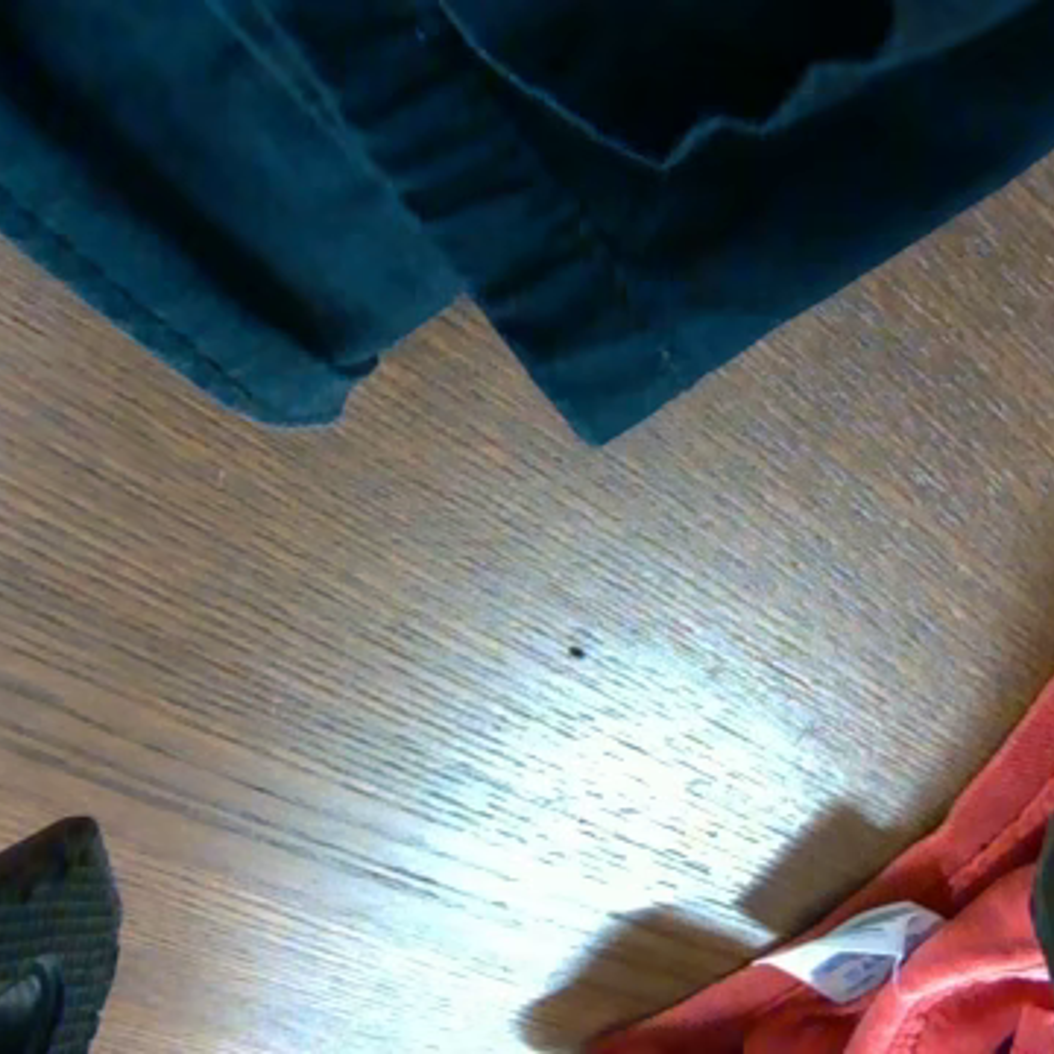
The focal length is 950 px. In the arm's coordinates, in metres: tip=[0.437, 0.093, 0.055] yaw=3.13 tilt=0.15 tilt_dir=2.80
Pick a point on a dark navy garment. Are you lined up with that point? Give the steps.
Dark navy garment: at (282, 165)
Where the gripper would land: (519, 548)
Error right in the picture ≈ -0.024 m
Error up in the picture ≈ 0.063 m
Picture right, in the arm's axes = (cos(yaw), sin(yaw)) = (cos(3.13), sin(3.13)) = (-1.000, 0.012)
Picture up, in the arm's axes = (-sin(yaw), cos(yaw)) = (-0.012, -1.000)
Move = error right × picture right + error up × picture up = -0.024 × (-1.000, 0.012) + 0.063 × (-0.012, -1.000) = (0.023, -0.063) m
New position = tip + move = (0.437, 0.093) + (0.023, -0.063) = (0.460, 0.030) m
Distance to move = √(0.023² + (-0.063)²) = 0.067 m
Lined up (within 0.02 m)? 0.067 ≥ 0.02, so no
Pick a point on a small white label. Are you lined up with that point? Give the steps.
Small white label: at (844, 964)
Where the gripper would land: (519, 548)
Error right in the picture ≈ 0.067 m
Error up in the picture ≈ -0.104 m
Picture right, in the arm's axes = (cos(yaw), sin(yaw)) = (cos(3.13), sin(3.13)) = (-1.000, 0.012)
Picture up, in the arm's axes = (-sin(yaw), cos(yaw)) = (-0.012, -1.000)
Move = error right × picture right + error up × picture up = 0.067 × (-1.000, 0.012) + (-0.104) × (-0.012, -1.000) = (-0.066, 0.105) m
New position = tip + move = (0.437, 0.093) + (-0.066, 0.105) = (0.371, 0.198) m
Distance to move = √((-0.066)² + 0.105²) = 0.124 m
Lined up (within 0.02 m)? 0.124 ≥ 0.02, so no
